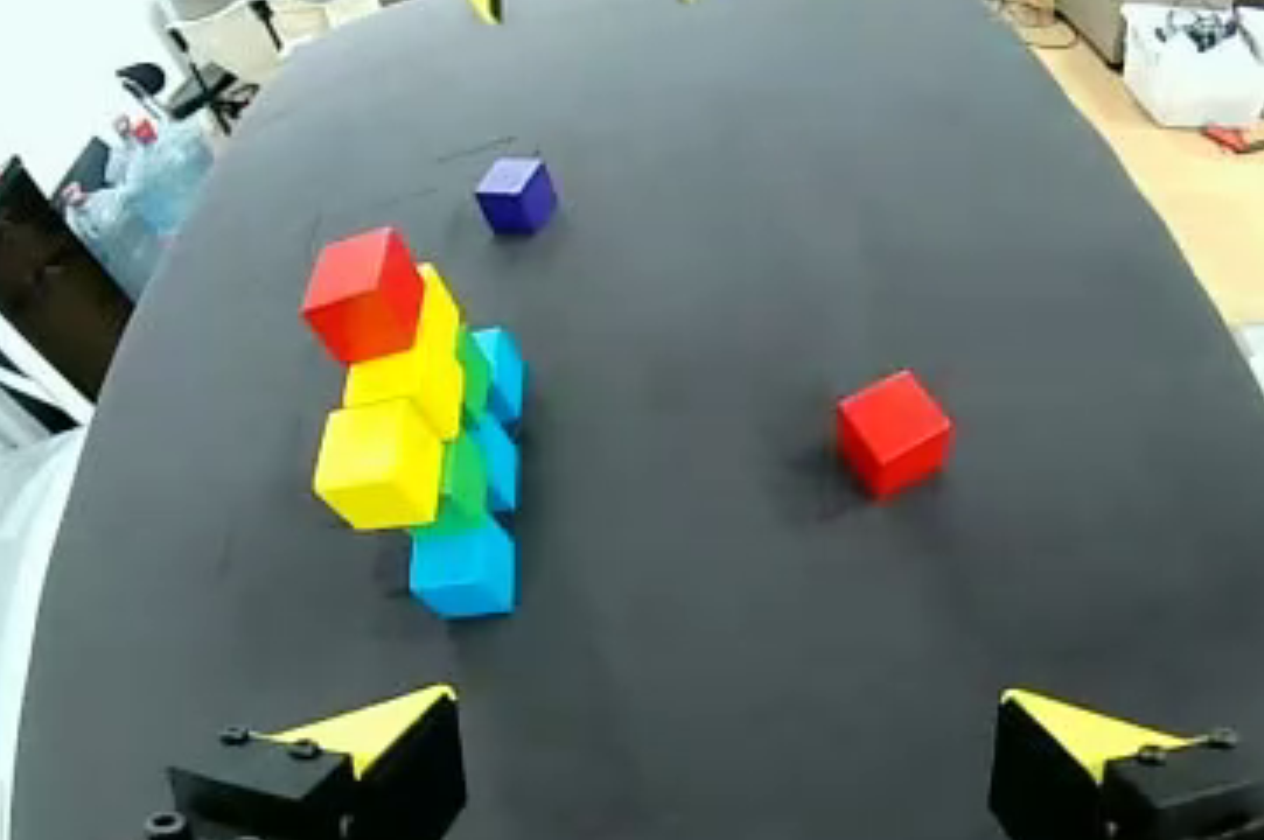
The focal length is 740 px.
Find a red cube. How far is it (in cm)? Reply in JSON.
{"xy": [894, 432], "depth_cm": 26.2}
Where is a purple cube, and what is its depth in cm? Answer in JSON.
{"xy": [516, 190], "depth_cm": 36.5}
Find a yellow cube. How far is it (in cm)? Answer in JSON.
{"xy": [383, 449], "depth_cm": 21.1}
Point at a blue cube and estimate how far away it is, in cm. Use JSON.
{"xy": [460, 565], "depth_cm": 25.0}
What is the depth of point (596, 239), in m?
0.379
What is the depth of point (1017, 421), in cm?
28.8
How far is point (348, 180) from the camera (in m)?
0.461
